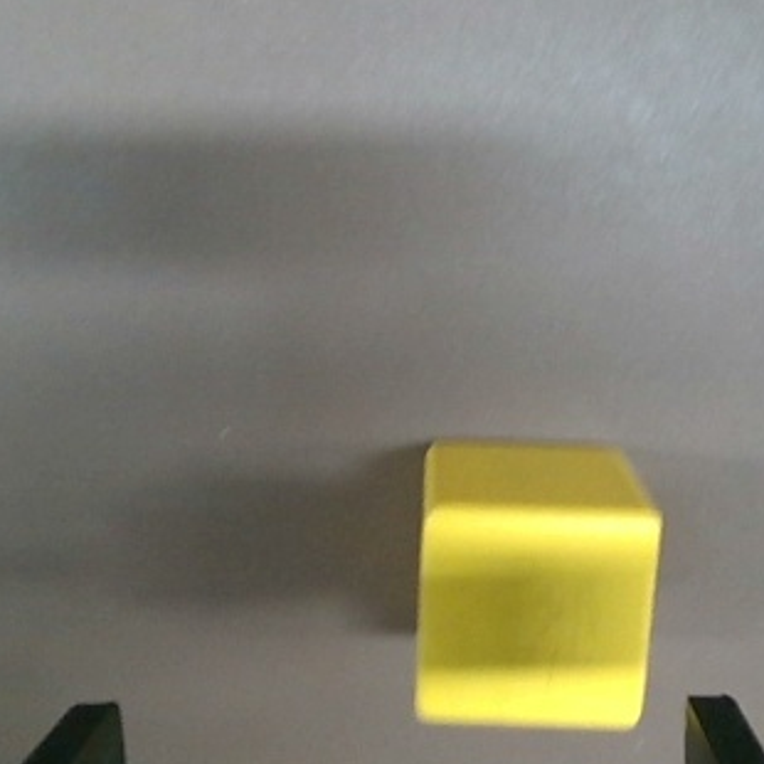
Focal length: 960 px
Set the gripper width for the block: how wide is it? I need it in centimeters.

4.8 cm.

